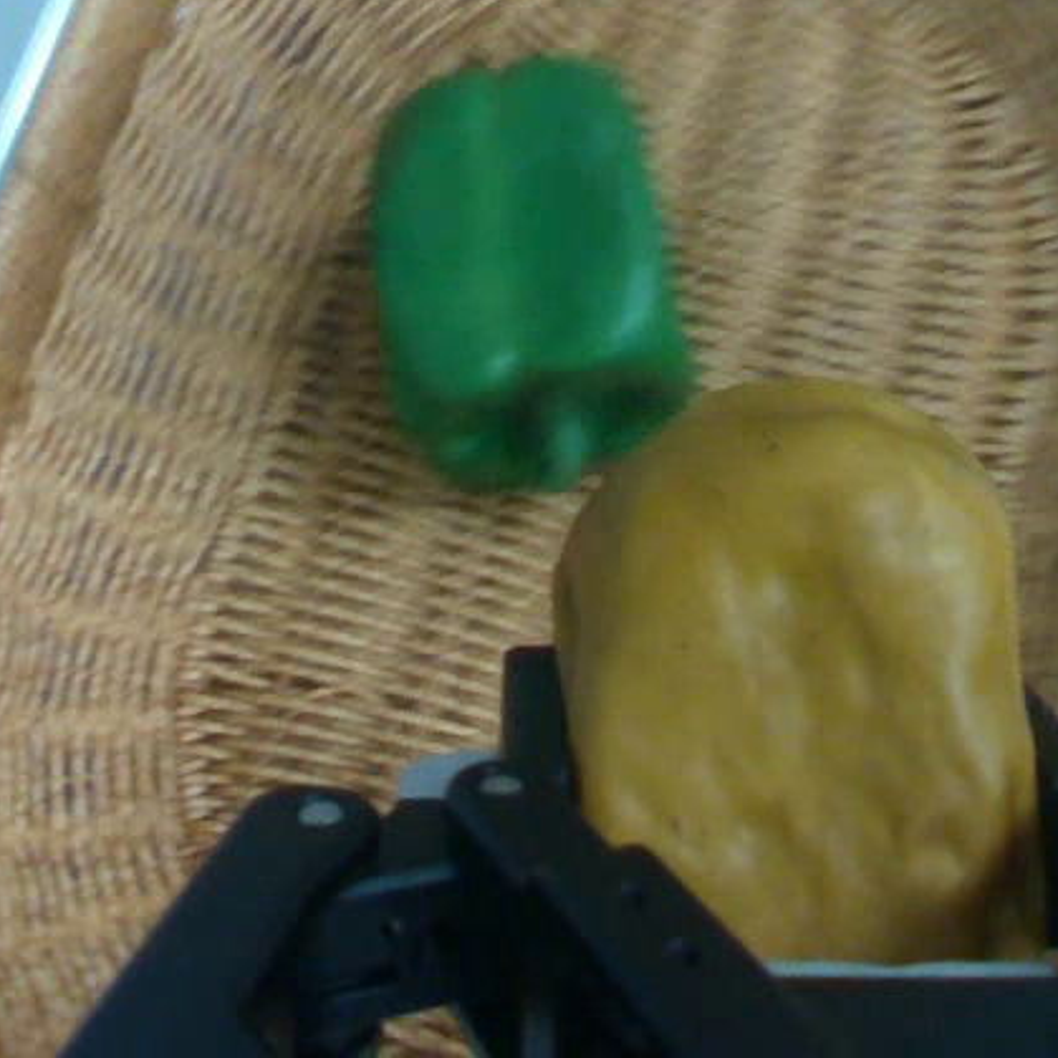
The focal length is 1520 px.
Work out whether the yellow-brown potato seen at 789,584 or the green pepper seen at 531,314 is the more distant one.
The green pepper.
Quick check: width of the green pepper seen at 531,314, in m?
Approximately 0.056 m.
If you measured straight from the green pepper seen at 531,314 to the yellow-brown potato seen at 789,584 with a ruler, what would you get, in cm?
Approximately 15.2 cm.
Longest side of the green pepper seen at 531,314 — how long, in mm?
Approximately 88 mm.
